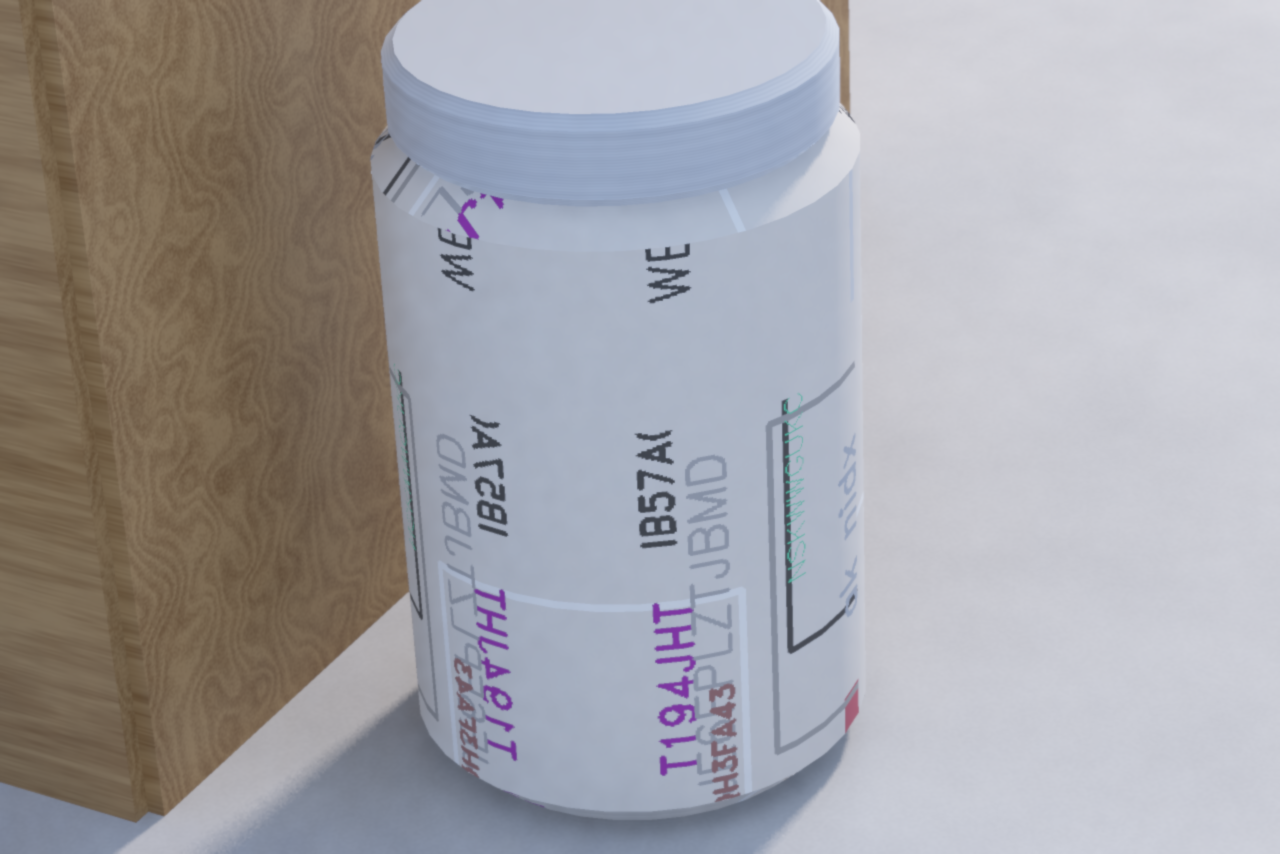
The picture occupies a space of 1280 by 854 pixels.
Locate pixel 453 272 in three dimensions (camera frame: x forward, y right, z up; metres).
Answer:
(0.490, -0.028, 0.024)

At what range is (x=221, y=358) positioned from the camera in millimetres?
531

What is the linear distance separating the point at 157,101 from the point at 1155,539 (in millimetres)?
215

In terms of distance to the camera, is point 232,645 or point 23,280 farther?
point 232,645

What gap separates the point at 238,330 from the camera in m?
0.53

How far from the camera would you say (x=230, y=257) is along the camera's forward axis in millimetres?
527

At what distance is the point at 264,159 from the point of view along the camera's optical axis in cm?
53.1

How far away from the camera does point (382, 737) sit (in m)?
0.56

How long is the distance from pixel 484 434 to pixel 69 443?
6.6 centimetres

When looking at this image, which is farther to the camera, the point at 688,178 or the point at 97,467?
the point at 97,467

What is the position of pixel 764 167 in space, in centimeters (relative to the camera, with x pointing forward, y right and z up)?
(48.5, 1.9, 3.9)

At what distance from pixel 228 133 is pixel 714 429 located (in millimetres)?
94

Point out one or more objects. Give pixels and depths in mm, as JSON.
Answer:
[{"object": "jar", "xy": [626, 392], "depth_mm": 490}]

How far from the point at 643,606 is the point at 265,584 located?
0.266ft

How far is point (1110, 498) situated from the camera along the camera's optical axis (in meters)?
0.62

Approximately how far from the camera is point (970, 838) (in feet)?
1.73

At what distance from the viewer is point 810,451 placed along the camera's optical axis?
0.51 m

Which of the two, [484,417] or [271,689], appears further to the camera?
[271,689]
